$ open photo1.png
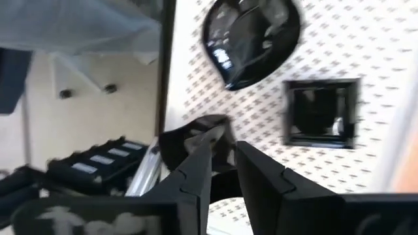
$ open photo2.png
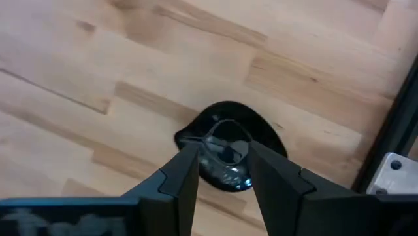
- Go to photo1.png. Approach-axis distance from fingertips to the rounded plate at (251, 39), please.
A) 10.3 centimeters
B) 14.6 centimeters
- A
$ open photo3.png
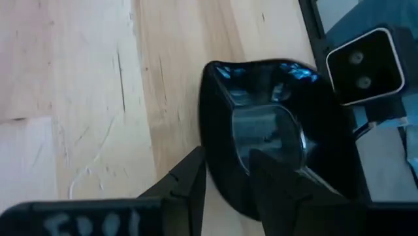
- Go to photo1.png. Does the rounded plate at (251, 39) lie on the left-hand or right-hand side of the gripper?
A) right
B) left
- A
